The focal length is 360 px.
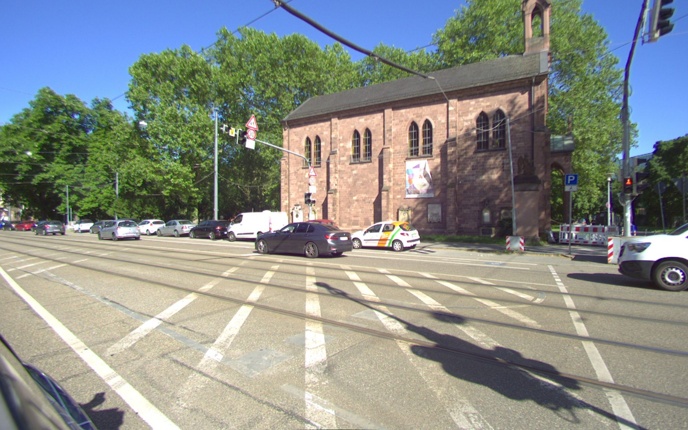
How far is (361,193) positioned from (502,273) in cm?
1731

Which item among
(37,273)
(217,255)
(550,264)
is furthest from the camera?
(217,255)

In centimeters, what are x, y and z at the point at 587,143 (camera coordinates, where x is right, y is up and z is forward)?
(2254, 618, 3244)

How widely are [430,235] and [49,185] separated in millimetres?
54655

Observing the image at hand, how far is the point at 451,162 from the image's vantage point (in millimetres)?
23163

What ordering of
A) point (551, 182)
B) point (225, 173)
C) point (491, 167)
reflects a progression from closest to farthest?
point (551, 182) < point (491, 167) < point (225, 173)

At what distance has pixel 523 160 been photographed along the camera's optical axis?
1912cm

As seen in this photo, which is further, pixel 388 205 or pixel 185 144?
pixel 185 144

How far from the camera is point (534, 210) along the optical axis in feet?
61.1

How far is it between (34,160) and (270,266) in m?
52.0

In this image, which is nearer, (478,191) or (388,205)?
(478,191)

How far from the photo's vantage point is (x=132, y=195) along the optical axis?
5811 cm

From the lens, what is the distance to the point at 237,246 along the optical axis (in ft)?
72.8

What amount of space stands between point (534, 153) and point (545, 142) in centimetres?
83

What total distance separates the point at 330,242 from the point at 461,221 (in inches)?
507

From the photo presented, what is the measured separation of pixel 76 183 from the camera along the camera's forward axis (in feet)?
167

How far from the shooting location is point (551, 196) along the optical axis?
20.6m

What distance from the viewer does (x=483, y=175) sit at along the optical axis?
22.6 m

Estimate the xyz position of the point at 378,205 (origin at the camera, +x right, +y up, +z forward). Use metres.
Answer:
(2.89, 0.58, 26.24)

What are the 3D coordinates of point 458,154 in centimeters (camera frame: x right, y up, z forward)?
(784, 377, 2333)

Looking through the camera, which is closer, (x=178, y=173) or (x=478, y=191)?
(x=478, y=191)

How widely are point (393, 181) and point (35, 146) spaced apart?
170ft

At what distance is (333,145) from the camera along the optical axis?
92.3 feet
